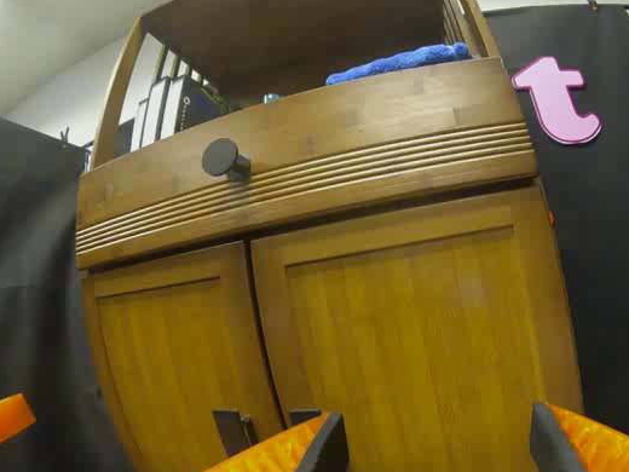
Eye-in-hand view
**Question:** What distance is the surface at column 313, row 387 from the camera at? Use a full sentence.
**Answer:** The distance between the camera and the surface at column 313, row 387 comes out to 32.5 centimetres.

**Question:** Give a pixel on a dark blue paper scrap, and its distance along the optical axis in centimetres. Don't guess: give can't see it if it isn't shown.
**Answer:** can't see it

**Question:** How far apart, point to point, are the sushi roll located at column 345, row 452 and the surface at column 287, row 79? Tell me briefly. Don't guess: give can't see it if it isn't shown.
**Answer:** can't see it

